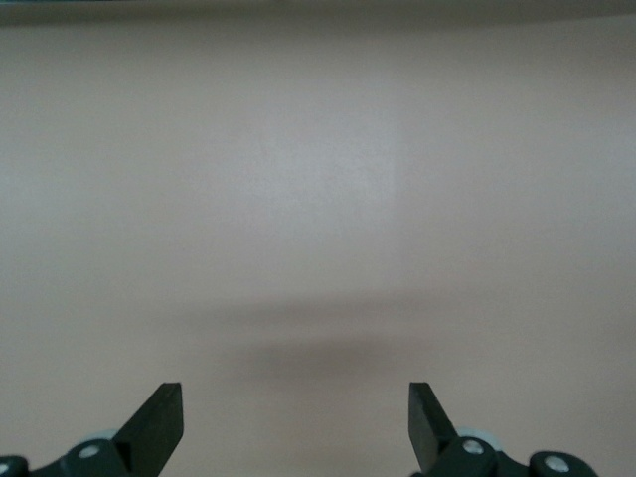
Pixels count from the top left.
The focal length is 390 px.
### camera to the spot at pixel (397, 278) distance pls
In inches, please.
22.5 inches

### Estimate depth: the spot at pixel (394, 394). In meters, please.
0.579 meters

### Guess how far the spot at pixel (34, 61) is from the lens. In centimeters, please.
55.4 centimeters

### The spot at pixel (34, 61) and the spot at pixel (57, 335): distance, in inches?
15.9 inches

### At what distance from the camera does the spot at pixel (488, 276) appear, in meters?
0.572 meters

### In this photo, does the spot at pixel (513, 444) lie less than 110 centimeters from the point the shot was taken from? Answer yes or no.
yes

